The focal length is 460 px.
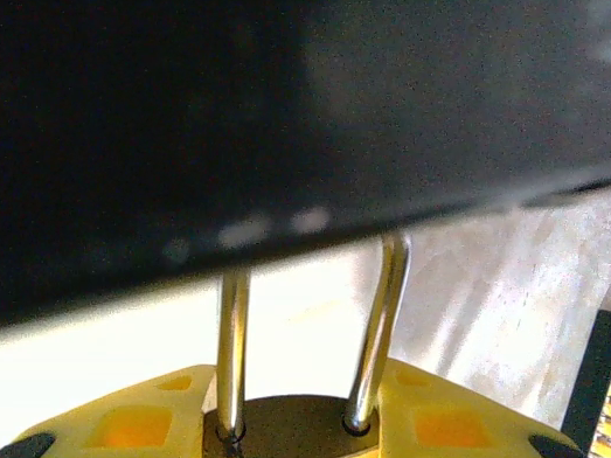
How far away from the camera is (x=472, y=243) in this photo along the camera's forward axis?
0.669ft

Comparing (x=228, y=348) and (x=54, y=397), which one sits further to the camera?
(x=54, y=397)

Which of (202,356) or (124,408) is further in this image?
(202,356)

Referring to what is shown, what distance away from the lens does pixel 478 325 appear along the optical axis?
8.70 inches

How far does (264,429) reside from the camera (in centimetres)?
7.8

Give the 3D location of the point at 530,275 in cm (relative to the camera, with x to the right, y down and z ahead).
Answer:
(12.1, 2.5, 25.1)

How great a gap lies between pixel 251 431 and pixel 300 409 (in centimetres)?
1.0

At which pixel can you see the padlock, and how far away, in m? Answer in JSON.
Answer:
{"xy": [293, 428], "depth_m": 0.079}

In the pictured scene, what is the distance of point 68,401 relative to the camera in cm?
10.0

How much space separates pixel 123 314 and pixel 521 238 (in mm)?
200

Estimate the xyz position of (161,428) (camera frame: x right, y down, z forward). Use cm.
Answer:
(-2.3, 3.1, 7.2)

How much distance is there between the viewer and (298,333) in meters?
0.143

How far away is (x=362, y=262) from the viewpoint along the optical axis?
15.7cm

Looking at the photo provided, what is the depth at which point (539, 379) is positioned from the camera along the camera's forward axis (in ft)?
0.941

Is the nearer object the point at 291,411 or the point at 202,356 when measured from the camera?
the point at 291,411

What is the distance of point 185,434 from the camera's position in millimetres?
64

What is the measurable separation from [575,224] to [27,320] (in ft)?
0.954

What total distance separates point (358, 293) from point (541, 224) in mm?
143
